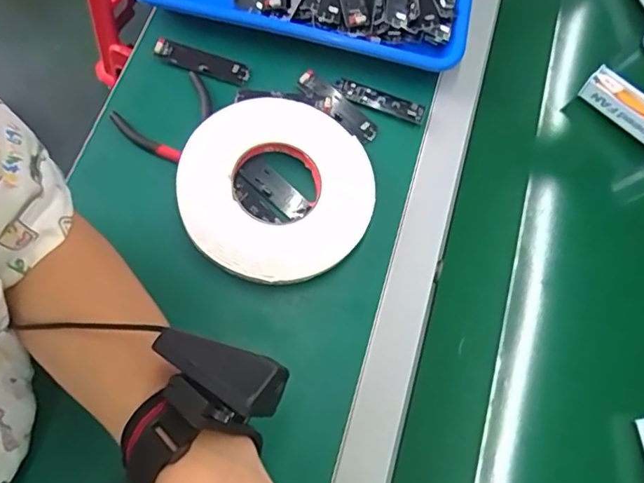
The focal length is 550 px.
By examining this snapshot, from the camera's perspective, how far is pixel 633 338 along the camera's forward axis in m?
0.68

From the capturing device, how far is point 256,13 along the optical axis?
1.727 ft

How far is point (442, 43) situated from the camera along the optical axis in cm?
54.3

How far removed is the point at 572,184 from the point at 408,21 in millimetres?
285

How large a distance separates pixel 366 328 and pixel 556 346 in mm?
412

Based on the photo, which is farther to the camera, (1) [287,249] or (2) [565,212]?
(2) [565,212]

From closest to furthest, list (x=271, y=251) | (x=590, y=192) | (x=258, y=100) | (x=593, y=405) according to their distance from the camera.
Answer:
(x=271, y=251)
(x=258, y=100)
(x=590, y=192)
(x=593, y=405)

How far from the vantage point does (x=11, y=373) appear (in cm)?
39.4

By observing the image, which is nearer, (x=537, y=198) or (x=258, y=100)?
(x=258, y=100)

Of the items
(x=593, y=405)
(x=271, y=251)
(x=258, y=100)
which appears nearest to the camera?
(x=271, y=251)

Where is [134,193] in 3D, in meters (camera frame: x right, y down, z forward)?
(-0.171, -0.044, 0.500)

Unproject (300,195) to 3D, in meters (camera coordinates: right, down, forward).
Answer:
(-0.020, -0.042, 0.500)

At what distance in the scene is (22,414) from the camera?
399 millimetres

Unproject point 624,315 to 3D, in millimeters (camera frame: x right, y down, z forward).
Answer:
(378, 92, 681)

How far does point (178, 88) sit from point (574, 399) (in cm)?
65.2

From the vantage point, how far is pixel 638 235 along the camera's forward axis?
2.034 ft

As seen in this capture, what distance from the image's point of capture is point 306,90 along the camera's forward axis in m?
0.53

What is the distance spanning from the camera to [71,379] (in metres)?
0.36

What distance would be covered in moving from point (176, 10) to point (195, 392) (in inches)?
15.78

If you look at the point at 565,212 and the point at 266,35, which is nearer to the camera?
the point at 266,35

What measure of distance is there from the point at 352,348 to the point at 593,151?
356 millimetres

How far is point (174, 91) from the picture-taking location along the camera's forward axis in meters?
0.52

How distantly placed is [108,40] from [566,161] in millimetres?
958
